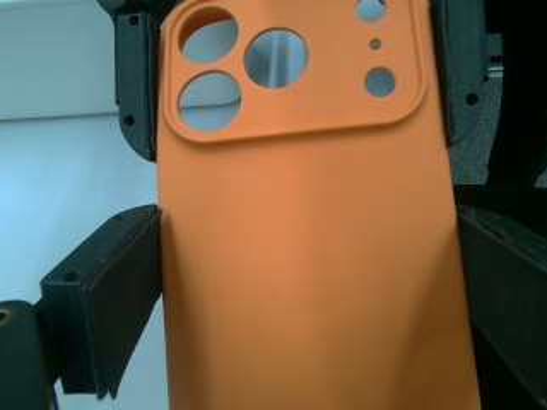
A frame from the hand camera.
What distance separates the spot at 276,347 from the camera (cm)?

Approximately 8.8 centimeters.

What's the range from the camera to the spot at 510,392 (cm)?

Approximately 20.5 centimeters.

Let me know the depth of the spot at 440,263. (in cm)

Approximately 9.7 centimeters.

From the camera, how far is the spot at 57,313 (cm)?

Approximately 6.8 centimeters.

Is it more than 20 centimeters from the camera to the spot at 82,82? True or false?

True.

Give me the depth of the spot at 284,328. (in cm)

Approximately 8.8 centimeters.

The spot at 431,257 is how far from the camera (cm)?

Approximately 9.7 centimeters.

